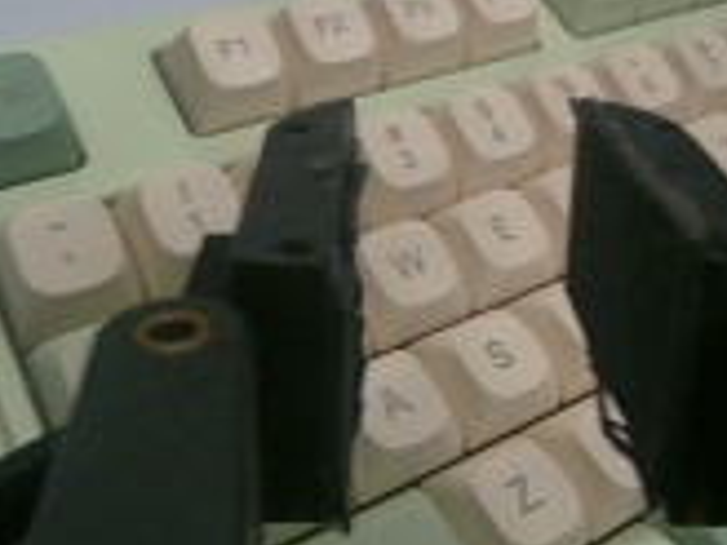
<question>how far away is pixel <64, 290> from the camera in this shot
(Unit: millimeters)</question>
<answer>128 millimeters</answer>
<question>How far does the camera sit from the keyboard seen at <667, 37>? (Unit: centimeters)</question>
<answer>20.0 centimeters</answer>
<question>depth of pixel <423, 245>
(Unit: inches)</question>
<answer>5.9 inches</answer>
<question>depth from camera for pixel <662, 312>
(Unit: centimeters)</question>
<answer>8.1 centimeters</answer>
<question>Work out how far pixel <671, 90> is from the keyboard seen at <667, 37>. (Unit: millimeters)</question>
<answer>24 millimeters</answer>
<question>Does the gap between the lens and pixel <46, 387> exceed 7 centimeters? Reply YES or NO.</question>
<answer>YES</answer>
